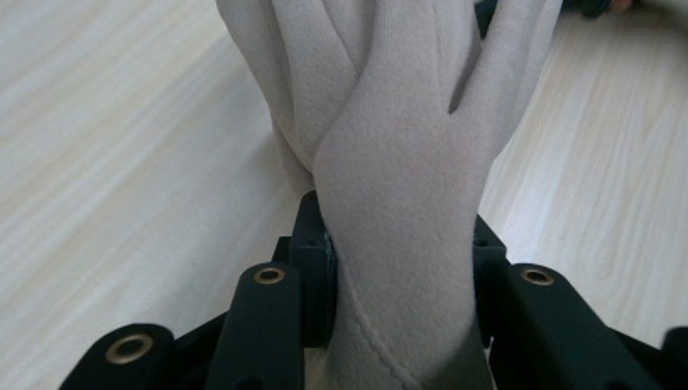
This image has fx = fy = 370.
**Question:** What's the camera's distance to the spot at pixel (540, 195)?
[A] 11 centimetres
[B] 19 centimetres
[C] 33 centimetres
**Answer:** [B] 19 centimetres

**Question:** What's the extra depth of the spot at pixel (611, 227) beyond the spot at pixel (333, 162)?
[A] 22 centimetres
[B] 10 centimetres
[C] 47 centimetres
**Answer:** [B] 10 centimetres

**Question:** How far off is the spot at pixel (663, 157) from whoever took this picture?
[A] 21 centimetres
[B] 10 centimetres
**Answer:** [A] 21 centimetres

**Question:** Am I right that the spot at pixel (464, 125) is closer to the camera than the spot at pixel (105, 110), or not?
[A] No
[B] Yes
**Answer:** [B] Yes

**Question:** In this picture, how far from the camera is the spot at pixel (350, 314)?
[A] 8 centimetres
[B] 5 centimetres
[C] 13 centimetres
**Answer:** [A] 8 centimetres

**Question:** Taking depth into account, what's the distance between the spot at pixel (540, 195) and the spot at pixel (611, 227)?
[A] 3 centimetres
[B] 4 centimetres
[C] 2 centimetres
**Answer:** [B] 4 centimetres

